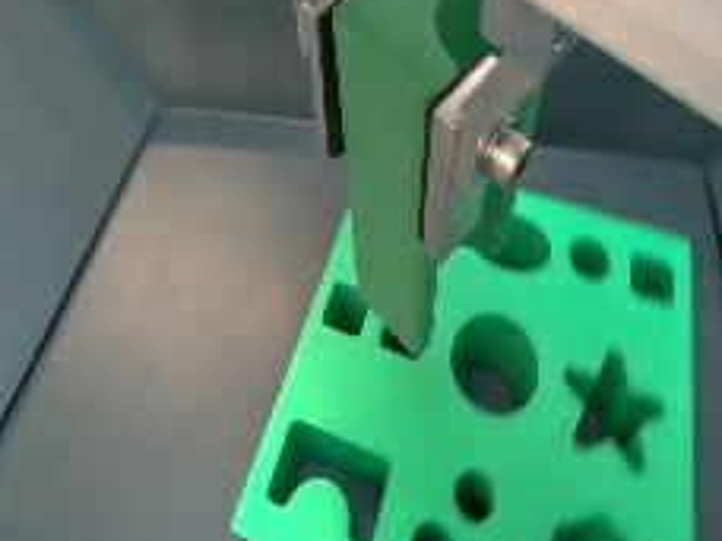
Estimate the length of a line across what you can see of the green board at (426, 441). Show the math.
Actual size ≈ 24.0 cm
Endpoints: (264, 441), (691, 441)
Size in the image = 691 - 264 = 427 px
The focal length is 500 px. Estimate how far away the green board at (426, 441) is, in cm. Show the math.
Depth = focal length · actual size / size in the image = 500 · 24.0 / 427 = 28.1 cm
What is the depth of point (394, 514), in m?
0.26
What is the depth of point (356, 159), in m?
0.15
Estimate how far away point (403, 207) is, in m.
0.14
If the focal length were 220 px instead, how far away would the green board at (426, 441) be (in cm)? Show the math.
Depth = focal length · actual size / size in the image = 220 · 24.0 / 427 = 12.4 cm
